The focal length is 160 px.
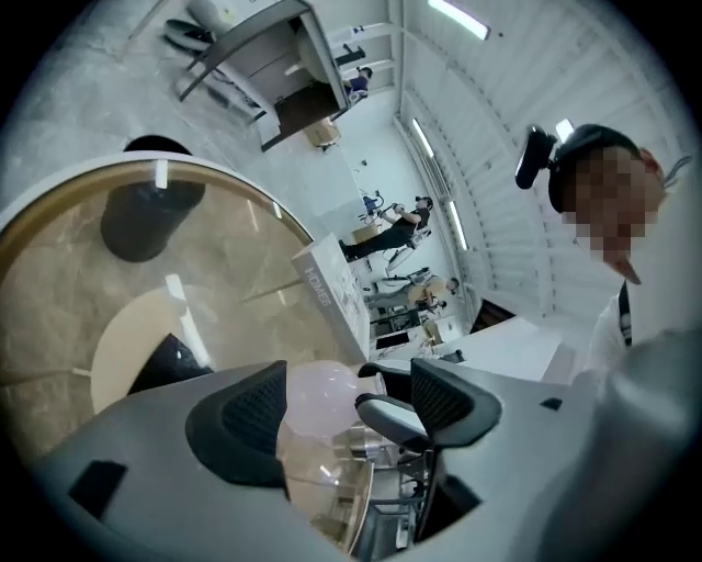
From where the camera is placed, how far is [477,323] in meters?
3.920

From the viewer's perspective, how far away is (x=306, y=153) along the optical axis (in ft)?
6.967

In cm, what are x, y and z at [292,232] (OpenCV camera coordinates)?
(-11.3, -9.5, 30.1)

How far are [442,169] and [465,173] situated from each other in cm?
86.7

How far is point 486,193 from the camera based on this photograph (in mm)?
2633

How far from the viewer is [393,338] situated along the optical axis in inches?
84.78

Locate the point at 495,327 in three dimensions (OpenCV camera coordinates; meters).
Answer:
(2.548, 0.813, 2.320)

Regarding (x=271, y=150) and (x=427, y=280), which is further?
(x=427, y=280)

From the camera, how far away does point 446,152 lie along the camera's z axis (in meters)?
3.050

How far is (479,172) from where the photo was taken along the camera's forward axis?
2.520 meters

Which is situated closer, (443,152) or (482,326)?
(443,152)

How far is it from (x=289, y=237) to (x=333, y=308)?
159mm

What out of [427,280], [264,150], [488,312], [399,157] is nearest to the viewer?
[264,150]

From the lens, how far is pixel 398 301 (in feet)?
8.781

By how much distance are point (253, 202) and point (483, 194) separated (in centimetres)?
429.1

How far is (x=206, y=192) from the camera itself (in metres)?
0.147

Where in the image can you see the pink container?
(319, 394)

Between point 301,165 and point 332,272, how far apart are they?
6.944 feet
